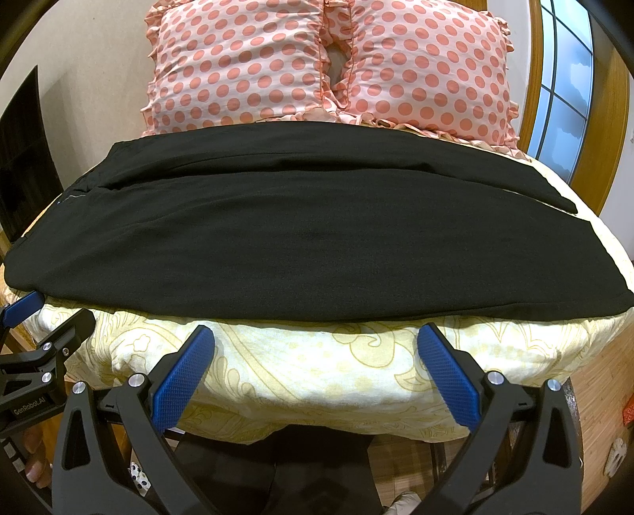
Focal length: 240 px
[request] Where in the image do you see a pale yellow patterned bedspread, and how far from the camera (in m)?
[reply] (317, 368), 0.10 metres
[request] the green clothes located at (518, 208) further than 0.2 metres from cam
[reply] Not found.
